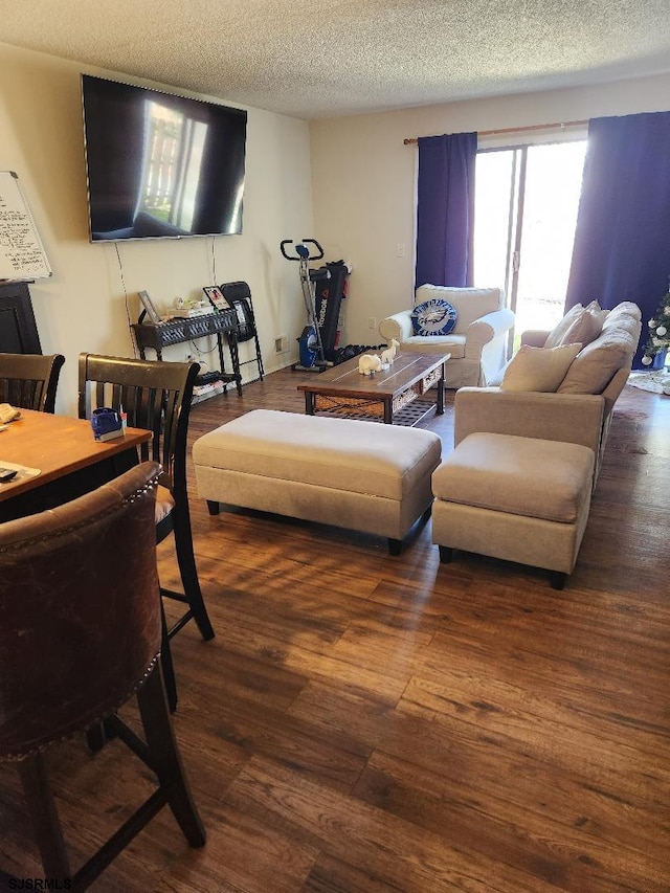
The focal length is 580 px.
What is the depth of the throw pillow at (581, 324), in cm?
314.6
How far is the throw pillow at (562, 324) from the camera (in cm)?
382.0
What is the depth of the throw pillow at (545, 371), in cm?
277.9
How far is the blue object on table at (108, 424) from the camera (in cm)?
155.5
